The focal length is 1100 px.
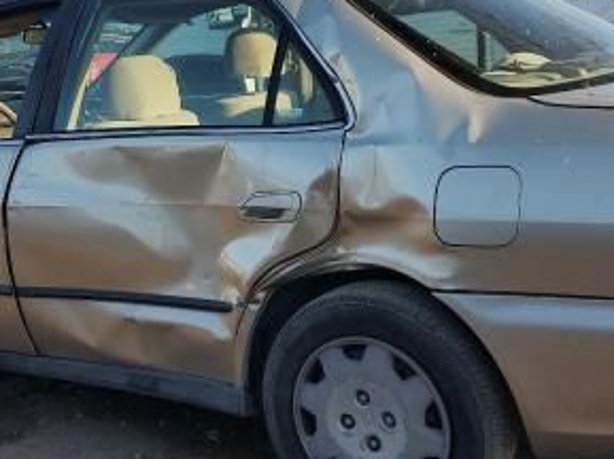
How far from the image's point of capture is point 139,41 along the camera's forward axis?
360 cm

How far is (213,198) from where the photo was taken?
3.18m

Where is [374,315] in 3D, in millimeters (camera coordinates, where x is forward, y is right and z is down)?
(2892, 178, 225)

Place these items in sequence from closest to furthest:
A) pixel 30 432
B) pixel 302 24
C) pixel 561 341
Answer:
pixel 561 341
pixel 302 24
pixel 30 432

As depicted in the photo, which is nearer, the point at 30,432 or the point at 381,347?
the point at 381,347

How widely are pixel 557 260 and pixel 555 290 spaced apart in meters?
0.08

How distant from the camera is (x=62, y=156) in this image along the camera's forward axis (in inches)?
138

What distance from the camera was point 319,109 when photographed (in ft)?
10.1

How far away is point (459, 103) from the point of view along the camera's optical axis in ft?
9.34

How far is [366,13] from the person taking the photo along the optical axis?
10.2ft

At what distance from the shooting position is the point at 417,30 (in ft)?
10.2

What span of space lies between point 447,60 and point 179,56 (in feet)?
3.12

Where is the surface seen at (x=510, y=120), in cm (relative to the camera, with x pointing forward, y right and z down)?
(277, 51, -27)

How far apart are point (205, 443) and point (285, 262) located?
1.04 m

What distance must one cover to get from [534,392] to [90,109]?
169 centimetres

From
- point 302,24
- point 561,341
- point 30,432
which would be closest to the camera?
point 561,341

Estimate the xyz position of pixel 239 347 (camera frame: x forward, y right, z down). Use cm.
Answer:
(323, -20, 34)

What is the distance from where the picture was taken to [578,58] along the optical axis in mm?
3272

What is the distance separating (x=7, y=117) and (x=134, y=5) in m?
0.83

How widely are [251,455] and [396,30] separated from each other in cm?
152

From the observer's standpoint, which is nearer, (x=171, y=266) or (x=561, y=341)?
(x=561, y=341)

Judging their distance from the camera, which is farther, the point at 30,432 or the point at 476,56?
the point at 30,432

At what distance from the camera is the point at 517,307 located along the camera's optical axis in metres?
2.72
